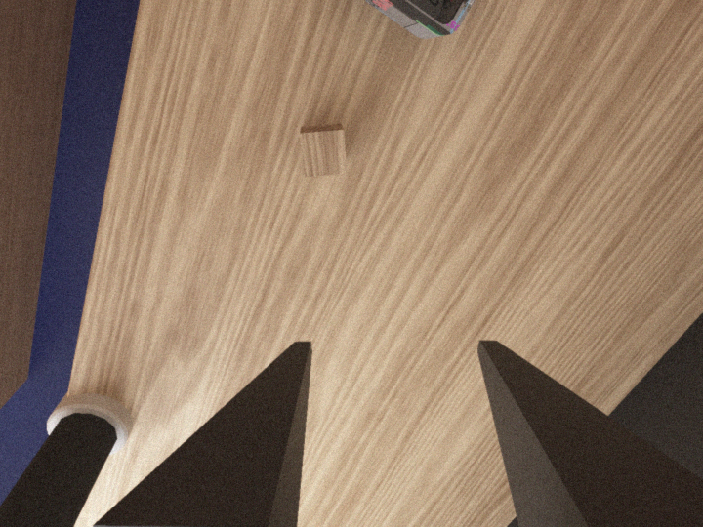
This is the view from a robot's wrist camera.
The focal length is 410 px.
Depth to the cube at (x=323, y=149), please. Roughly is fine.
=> Around 0.35m
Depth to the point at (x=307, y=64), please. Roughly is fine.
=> Around 0.35m
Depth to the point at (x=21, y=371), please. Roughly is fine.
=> Around 1.18m
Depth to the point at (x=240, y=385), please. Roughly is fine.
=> Around 0.50m
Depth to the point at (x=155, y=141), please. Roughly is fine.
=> Around 0.37m
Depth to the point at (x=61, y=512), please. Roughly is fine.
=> Around 0.38m
